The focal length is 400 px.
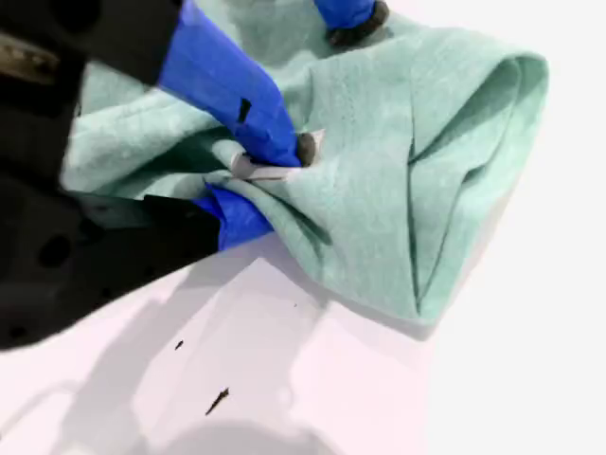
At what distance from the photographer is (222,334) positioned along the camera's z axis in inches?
5.49

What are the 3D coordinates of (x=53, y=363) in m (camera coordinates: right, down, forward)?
(-0.097, 0.057, 0.151)

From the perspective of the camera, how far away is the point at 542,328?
119mm

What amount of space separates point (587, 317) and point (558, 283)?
1.2cm

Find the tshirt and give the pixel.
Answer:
[398,181]

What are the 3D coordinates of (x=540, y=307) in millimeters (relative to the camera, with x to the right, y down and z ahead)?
(63, 28, 121)

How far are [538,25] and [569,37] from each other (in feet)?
0.04

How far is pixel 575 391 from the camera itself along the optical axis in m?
0.11

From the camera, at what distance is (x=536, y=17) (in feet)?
0.50

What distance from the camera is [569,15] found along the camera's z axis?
0.487 ft

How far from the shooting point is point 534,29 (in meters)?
0.15

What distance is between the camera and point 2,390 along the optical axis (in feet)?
0.49

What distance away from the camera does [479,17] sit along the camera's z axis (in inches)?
6.19

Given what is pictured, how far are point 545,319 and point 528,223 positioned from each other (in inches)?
1.27

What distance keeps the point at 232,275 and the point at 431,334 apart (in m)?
0.07
